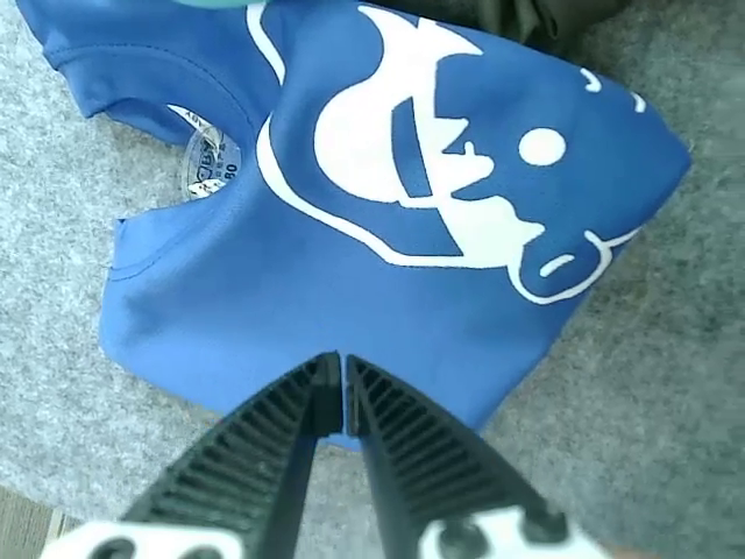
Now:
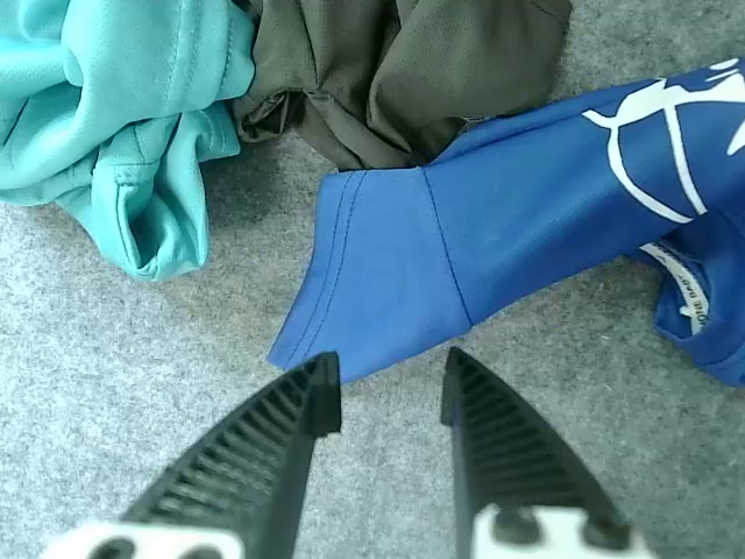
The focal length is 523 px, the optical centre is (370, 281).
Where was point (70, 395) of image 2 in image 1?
[89, 252]
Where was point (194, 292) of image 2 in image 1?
hidden
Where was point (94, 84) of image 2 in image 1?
out of view
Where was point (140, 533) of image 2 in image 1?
on the gripper
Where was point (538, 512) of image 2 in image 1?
on the gripper
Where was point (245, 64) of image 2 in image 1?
out of view
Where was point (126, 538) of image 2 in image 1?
on the gripper
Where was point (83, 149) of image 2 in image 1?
out of view
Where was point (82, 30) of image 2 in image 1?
out of view
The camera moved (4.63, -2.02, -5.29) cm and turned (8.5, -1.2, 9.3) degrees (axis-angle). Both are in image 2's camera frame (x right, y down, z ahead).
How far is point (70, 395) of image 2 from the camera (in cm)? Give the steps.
Same point in image 1: (89, 252)
Lens distortion: small
Without the rotation = (89, 252) rotated by (-8.5, 1.2, -9.3) degrees = (106, 374)
Parallax in x = 106 - 70 = 36 px
Pixels from centre = 106 - 370 = -264 px
Depth = (focal length * move right - pixels from centre * move ahead) / parallax = (523 * 4.63 - (-264) * (-5.29)) / 36 = (2421.49 - 1396.56) / 36 = 1024.93 / 36 = 28.5 cm
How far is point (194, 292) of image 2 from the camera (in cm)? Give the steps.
Same point in image 1: hidden, so can't triangulate
Estimated depth ~ 27.4 cm
